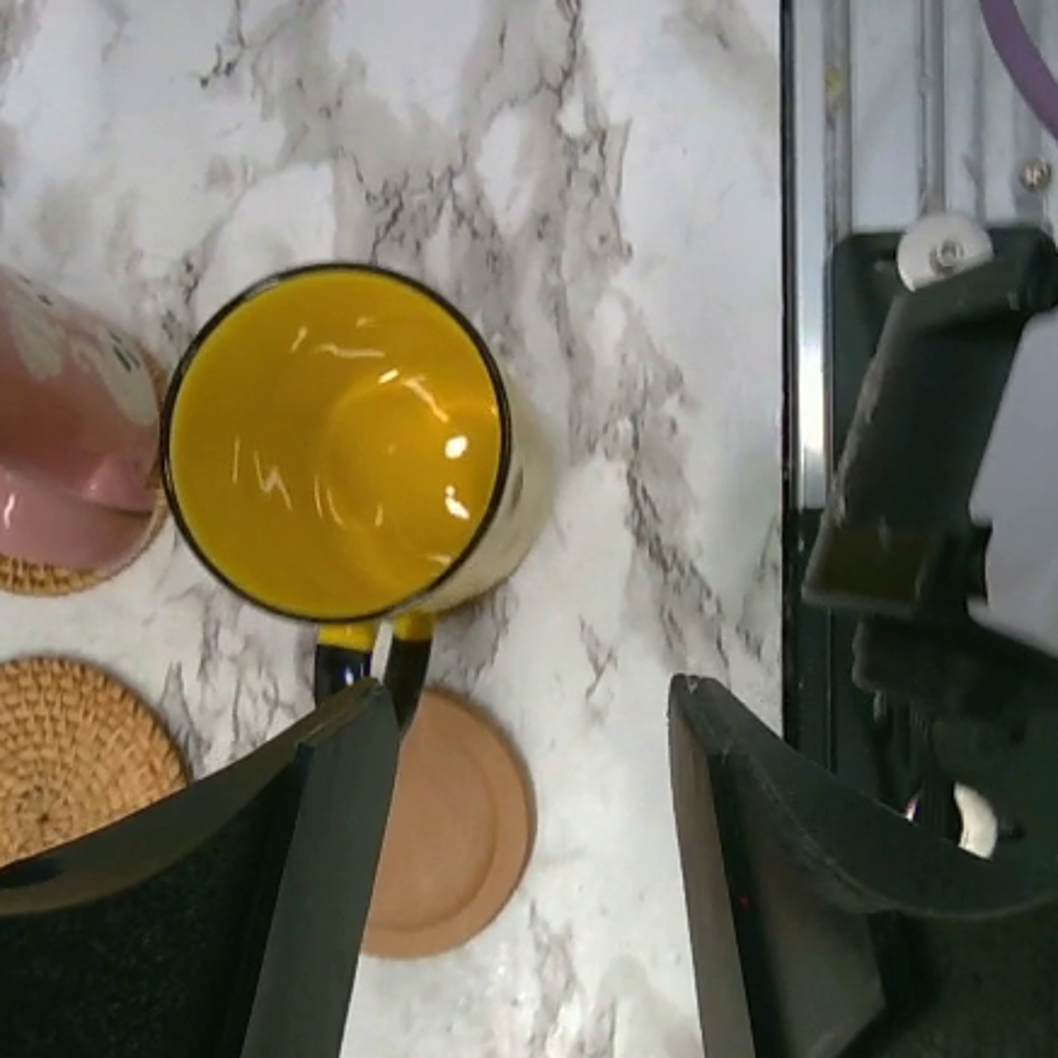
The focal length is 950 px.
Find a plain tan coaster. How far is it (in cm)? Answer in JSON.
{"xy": [446, 821], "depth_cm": 31.3}
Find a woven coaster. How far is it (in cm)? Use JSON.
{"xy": [35, 766], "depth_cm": 32.7}
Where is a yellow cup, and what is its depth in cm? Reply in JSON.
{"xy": [337, 446], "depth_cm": 30.8}
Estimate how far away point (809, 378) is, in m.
0.310
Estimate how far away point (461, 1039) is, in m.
0.316
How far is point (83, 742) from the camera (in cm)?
32.5
